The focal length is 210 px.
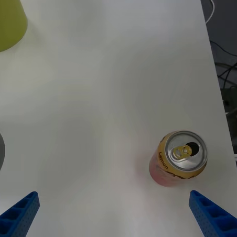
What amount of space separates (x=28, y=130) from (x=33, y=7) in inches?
13.68

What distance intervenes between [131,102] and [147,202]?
0.659 ft

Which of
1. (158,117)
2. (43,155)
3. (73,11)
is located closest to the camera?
(43,155)

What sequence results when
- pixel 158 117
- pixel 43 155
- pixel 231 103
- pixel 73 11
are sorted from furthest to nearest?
pixel 231 103
pixel 73 11
pixel 158 117
pixel 43 155

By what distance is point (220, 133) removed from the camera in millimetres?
400

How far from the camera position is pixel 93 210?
34.6 cm

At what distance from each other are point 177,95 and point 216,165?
16.0 centimetres

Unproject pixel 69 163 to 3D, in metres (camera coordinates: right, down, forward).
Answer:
(-0.093, 0.085, 0.383)

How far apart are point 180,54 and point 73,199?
1.264 feet

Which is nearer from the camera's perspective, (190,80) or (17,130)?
(17,130)

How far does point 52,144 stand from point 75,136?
0.155ft

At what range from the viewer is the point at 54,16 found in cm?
54.5

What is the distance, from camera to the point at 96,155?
0.388 metres

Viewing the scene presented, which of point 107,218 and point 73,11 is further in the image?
point 73,11

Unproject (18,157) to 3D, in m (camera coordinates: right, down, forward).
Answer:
(-0.194, 0.076, 0.391)

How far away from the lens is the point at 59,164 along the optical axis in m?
0.382

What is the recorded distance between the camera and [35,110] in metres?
0.432

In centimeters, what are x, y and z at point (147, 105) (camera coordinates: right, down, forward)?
(5.9, -2.6, 43.1)

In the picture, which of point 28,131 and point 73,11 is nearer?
point 28,131

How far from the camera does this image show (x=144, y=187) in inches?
14.20

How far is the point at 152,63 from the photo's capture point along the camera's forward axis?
475 mm

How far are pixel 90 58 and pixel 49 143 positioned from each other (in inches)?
8.53

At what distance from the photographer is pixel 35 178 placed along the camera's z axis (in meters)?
0.373
